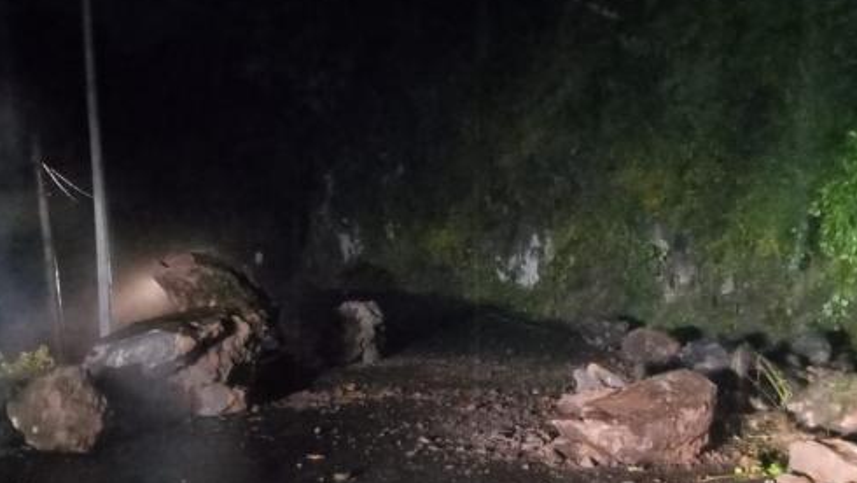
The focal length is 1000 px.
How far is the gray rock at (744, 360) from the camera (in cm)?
889.1
